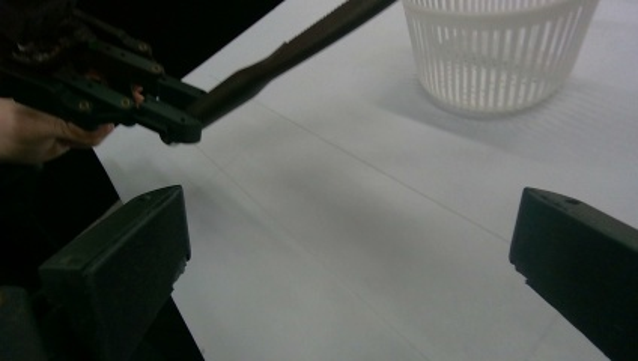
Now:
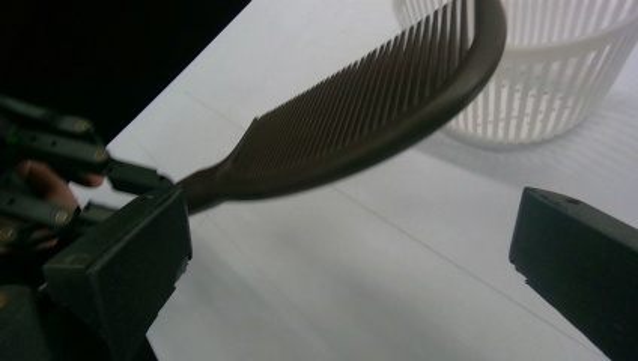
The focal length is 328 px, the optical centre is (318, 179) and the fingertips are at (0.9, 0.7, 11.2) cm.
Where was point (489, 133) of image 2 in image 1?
[472, 101]
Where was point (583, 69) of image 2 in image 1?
[544, 41]
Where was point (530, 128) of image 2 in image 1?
[505, 98]
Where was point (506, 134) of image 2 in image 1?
[486, 103]
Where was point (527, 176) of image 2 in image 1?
[504, 139]
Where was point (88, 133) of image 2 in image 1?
[147, 53]
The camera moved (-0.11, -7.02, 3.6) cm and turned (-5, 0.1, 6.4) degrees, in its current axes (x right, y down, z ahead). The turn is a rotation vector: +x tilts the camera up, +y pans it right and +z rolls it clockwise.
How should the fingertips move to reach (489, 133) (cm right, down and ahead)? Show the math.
In image 1: (472, 101)
Lens distortion: small
Without the rotation = (472, 101) rotated by (5, -0.1, -6.4) degrees = (464, 53)
Disparity in y = 53 - 133 = -80 px
Pixels from centre = 53 - 179 = -126 px
Depth = (focal length * move down - pixels from centre * move ahead) / disparity = (328 * (-7.02) - (-126) * 3.6) / (-80) = (-2302.56 - (-453.6)) / (-80) = -1848.96 / (-80) = 23.1 cm
Right of the camera: about 12.2 cm
Down from the camera: about -3.3 cm
Offset = (right, down, depth) - fingertips = (12.2, -3.3, 23.1) - (0.9, 0.7, 11.2) = (11.3, -4.0, 11.9) cm
Between the fingers? no
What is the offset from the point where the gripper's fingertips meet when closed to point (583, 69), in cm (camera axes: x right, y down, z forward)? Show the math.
In image 1: (544, 41)
Lens distortion: small
Without the rotation = (544, 41) rotated by (5, -0.1, -6.4) degrees = (534, -20)
Disparity in y = -20 - 69 = -89 px
Pixels from centre = -20 - 179 = -199 px
Depth = (focal length * move down - pixels from centre * move ahead) / disparity = (328 * (-7.02) - (-199) * 3.6) / (-89) = (-2302.56 - (-716.4)) / (-89) = -1586.16 / (-89) = 17.8 cm
Right of the camera = (x - centre x) * depth / focal length = (583 - 318) * 17.8 / 328 = 14.4 cm
Down from the camera = (y - centre y) * depth / focal length = (69 - 179) * 17.8 / 328 = -6.0 cm
Offset = (right, down, depth) - fingertips = (14.4, -6.0, 17.8) - (0.9, 0.7, 11.2) = (13.5, -6.7, 6.6) cm
Between the fingers? no
